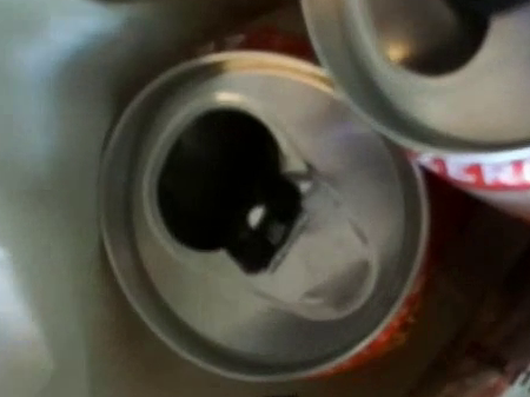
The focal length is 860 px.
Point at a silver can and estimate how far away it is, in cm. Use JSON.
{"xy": [263, 202], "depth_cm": 14.3}
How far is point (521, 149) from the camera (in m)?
0.108
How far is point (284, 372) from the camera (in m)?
0.149
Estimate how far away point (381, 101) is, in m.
0.112
